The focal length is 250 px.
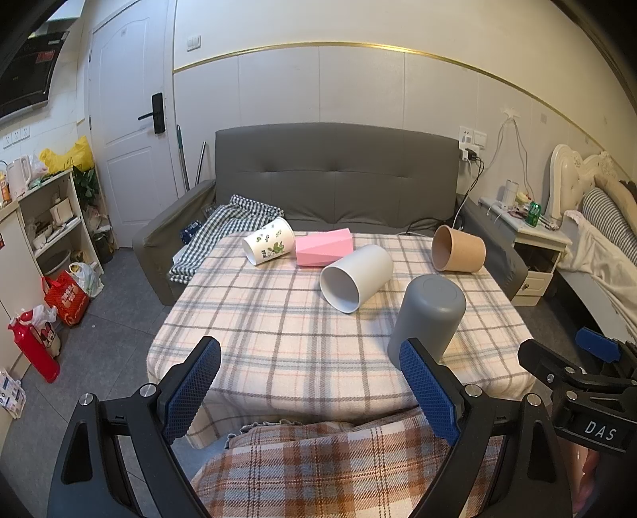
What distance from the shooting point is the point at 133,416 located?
0.052 meters

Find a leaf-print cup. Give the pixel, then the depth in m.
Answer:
(269,246), 0.421 m

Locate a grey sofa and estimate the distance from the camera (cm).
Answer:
(334, 175), 100.3 cm

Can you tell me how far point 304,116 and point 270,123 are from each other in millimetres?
170

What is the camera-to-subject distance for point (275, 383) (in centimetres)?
24.8

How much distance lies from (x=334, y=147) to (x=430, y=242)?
0.656 meters

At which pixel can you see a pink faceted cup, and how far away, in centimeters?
[322,248], 40.4 centimeters

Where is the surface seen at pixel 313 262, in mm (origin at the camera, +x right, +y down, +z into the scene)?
(8, -17, 417)

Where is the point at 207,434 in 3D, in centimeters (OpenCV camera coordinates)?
(-14.0, 22.3, 26.2)

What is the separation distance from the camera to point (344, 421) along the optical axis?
230 millimetres

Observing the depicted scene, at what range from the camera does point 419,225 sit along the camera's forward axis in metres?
1.024

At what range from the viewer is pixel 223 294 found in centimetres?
37.5

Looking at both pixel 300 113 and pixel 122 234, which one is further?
pixel 122 234

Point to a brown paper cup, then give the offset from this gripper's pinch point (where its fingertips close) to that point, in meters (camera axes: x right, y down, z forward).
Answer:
(458, 254), offset (0.263, -0.066, 0.244)

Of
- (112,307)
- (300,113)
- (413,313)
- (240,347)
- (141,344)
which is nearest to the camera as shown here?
(413,313)

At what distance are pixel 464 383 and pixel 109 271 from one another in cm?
200.6

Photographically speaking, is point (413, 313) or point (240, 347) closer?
point (413, 313)

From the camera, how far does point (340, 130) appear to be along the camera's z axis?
36.03 inches

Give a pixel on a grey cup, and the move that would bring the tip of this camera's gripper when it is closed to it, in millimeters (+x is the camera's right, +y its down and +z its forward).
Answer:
(428,318), offset (112, 9, 78)

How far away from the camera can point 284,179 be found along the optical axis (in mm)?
1038

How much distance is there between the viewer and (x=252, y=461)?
0.488 feet

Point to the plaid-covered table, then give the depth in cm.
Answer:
[279,338], 30.3 cm

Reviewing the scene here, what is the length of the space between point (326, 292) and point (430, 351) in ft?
0.574
